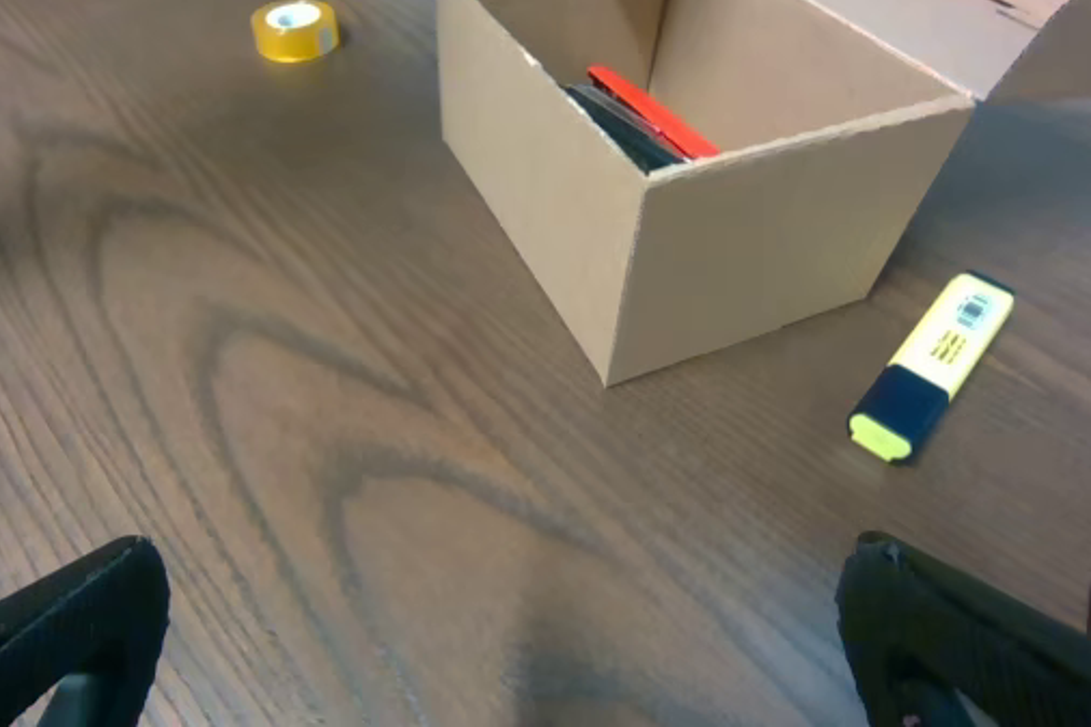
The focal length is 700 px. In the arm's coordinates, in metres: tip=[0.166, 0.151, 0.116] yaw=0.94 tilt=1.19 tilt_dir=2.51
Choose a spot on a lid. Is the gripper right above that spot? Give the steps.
Lid: at (954, 11)
Where the gripper would land: below the image
Error right in the image ≈ 0.217 m
Error up in the image ≈ 0.301 m
Image right, in the arm's axes = (cos(yaw), sin(yaw)) = (cos(0.94), sin(0.94)) = (0.590, 0.808)
Image up, in the arm's axes = (-sin(yaw), cos(yaw)) = (-0.808, 0.590)
Move = error right · image right + error up · image up = 0.217 · (0.590, 0.808) + 0.301 · (-0.808, 0.590) = (-0.115, 0.353) m
Goal = tip + move = (0.166, 0.151) + (-0.115, 0.353) = (0.051, 0.504) m
Distance to move = √((-0.115)² + 0.353²) = 0.371 m
Lined up (within 0.02 m)? 0.371 ≥ 0.02, so no
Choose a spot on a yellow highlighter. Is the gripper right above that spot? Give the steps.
Yellow highlighter: at (900, 410)
Where the gripper would land: below the image
Error right in the image ≈ 0.147 m
Error up in the image ≈ 0.117 m
Image right, in the arm's axes = (cos(yaw), sin(yaw)) = (cos(0.94), sin(0.94)) = (0.590, 0.808)
Image up, in the arm's axes = (-sin(yaw), cos(yaw)) = (-0.808, 0.590)
Move = error right · image right + error up · image up = 0.147 · (0.590, 0.808) + 0.117 · (-0.808, 0.590) = (-0.008, 0.188) m
Goal = tip + move = (0.166, 0.151) + (-0.008, 0.188) = (0.158, 0.339) m
Distance to move = √((-0.008)² + 0.188²) = 0.188 m
Lined up (within 0.02 m)? 0.188 ≥ 0.02, so no
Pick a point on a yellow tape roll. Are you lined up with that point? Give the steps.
Yellow tape roll: at (292, 24)
Where the gripper would land: below the image
Error right in the image ≈ -0.134 m
Error up in the image ≈ 0.415 m
Image right, in the arm's axes = (cos(yaw), sin(yaw)) = (cos(0.94), sin(0.94)) = (0.590, 0.808)
Image up, in the arm's axes = (-sin(yaw), cos(yaw)) = (-0.808, 0.590)
Move = error right · image right + error up · image up = -0.134 · (0.590, 0.808) + 0.415 · (-0.808, 0.590) = (-0.414, 0.137) m
Goal = tip + move = (0.166, 0.151) + (-0.414, 0.137) = (-0.248, 0.288) m
Distance to move = √((-0.414)² + 0.137²) = 0.436 m
Lined up (within 0.02 m)? 0.436 ≥ 0.02, so no
